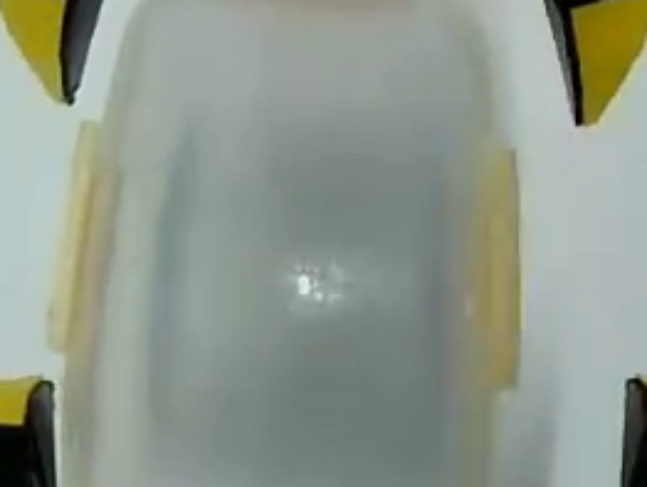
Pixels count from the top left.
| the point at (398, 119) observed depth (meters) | 0.207 |
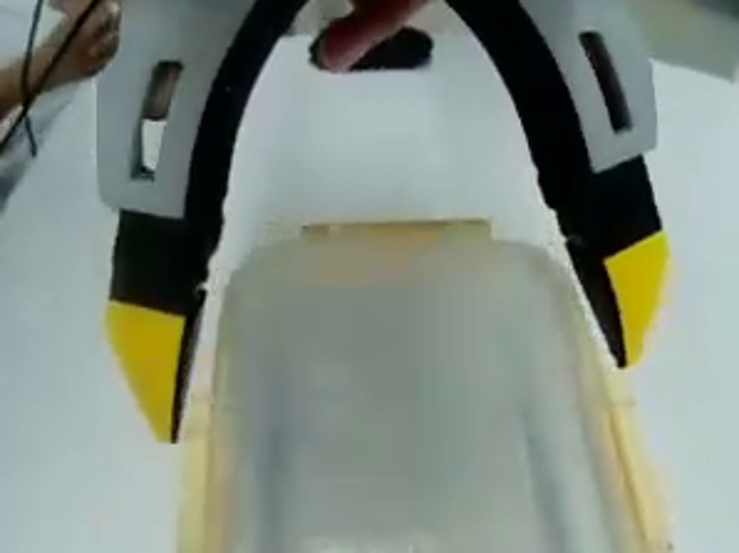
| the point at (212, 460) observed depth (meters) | 0.192 |
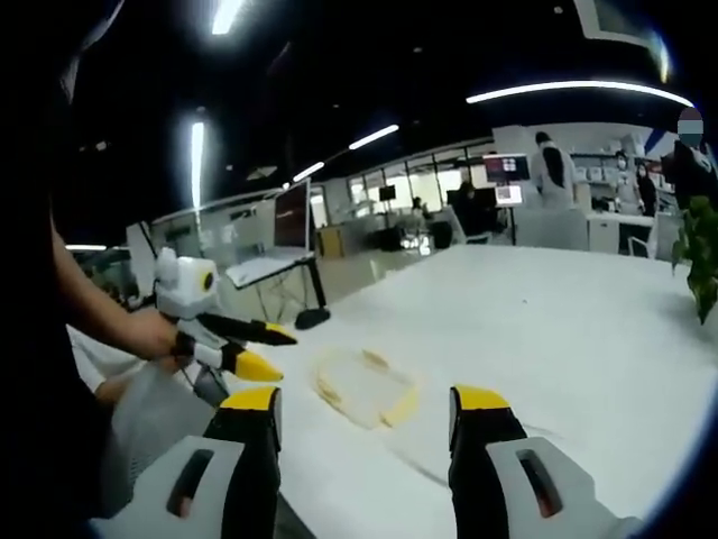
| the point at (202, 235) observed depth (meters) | 4.613 |
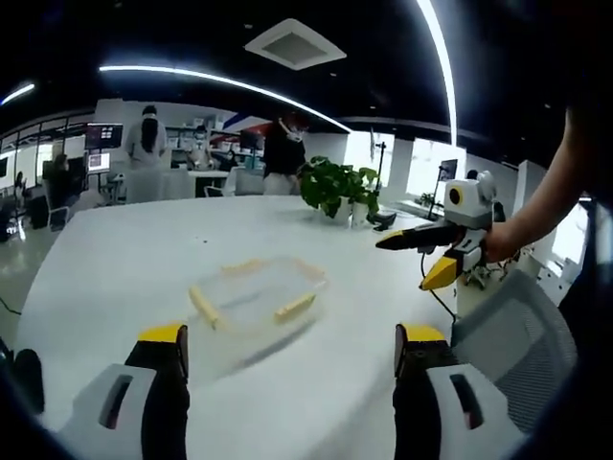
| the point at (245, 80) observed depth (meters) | 3.507 |
